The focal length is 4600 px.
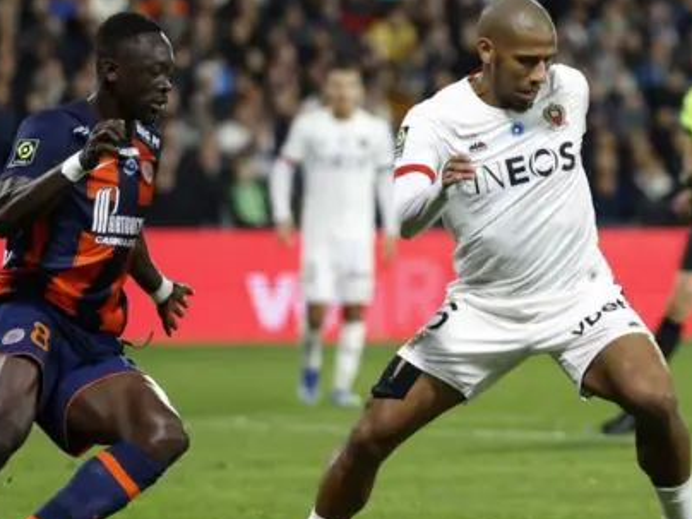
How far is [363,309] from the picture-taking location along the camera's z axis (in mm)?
36248

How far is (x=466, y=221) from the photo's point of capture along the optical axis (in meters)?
17.0

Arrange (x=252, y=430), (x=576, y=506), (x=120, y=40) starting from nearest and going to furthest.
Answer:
(x=120, y=40), (x=576, y=506), (x=252, y=430)

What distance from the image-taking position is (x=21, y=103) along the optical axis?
48020 millimetres

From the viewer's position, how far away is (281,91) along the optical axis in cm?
5086

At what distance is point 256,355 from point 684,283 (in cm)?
1530

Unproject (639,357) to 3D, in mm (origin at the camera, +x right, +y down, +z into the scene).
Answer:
(1069, 355, 16715)

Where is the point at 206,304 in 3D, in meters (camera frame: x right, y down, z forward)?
(-1.43, 0.46, 47.16)

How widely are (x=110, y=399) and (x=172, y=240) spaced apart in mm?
29890

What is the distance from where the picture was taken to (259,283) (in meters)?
47.3

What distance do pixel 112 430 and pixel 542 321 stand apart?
169 cm

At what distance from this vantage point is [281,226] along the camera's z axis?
122 feet

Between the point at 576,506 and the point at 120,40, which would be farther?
the point at 576,506

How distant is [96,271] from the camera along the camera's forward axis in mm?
16673

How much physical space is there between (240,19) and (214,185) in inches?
165

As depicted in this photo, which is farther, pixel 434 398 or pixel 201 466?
pixel 201 466

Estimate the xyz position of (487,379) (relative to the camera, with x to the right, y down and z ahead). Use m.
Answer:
(0.52, 0.44, 17.01)

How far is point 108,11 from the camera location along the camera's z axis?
167 feet

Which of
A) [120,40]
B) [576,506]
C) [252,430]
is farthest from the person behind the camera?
[252,430]

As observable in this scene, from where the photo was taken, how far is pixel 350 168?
3660 centimetres

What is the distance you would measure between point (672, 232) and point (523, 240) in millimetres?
32877

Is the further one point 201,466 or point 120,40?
point 201,466

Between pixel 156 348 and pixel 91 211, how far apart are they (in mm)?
30122
